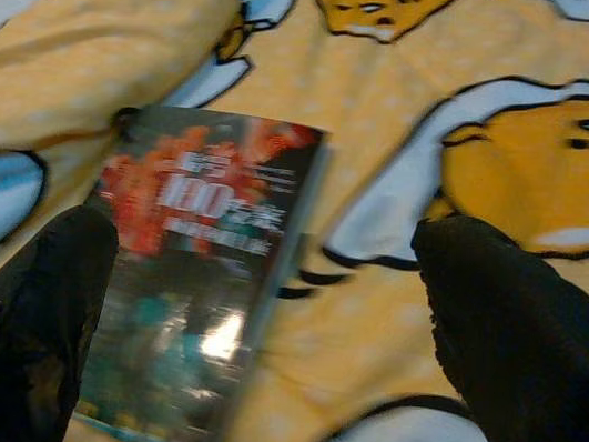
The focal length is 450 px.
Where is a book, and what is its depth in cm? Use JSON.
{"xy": [202, 284], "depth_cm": 23.8}
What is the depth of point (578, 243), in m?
0.213
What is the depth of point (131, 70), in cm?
31.2
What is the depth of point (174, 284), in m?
0.241
